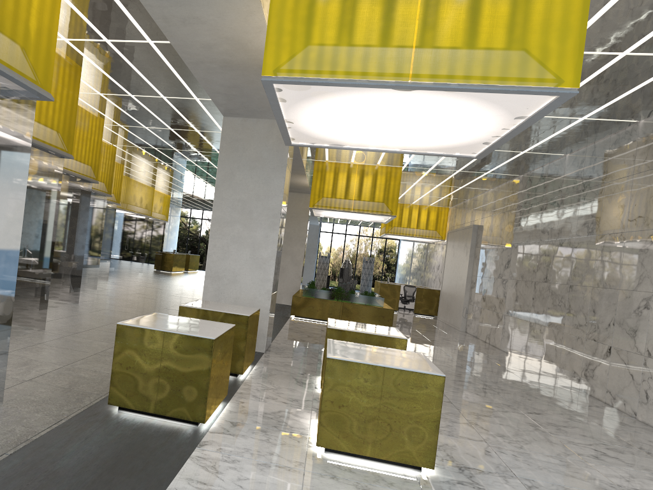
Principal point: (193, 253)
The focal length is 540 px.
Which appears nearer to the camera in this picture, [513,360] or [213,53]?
[213,53]

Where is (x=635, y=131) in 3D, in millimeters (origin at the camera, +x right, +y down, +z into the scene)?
(9292, -2569, 11451)

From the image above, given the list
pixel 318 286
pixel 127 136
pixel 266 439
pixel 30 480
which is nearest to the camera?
pixel 30 480

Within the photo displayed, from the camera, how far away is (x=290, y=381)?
32.6 ft

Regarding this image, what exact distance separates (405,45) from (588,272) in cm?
1039

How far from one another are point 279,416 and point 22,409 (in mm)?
3463

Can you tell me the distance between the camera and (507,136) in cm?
702

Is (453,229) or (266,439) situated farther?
(453,229)

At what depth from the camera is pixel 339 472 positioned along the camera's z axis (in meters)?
5.87

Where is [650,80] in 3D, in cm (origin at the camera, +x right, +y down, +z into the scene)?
(771, -292, 919)

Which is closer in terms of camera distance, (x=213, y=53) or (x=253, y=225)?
(x=213, y=53)

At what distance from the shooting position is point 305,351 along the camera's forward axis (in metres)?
13.3

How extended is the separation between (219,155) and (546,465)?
8.67 m

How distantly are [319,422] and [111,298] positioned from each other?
1411 cm

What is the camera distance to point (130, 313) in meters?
16.4

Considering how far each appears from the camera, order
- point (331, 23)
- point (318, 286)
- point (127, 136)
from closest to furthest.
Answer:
point (331, 23) < point (127, 136) < point (318, 286)

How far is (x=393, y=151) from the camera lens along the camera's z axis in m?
8.75

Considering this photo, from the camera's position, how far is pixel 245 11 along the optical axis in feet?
23.3

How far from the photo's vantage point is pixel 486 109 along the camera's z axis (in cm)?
610

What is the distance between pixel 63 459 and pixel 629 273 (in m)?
11.7

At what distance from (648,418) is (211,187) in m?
24.9

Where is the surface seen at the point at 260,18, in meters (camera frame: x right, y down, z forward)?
(0.89, -3.13, 7.25)

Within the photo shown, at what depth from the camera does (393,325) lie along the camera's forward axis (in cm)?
2240
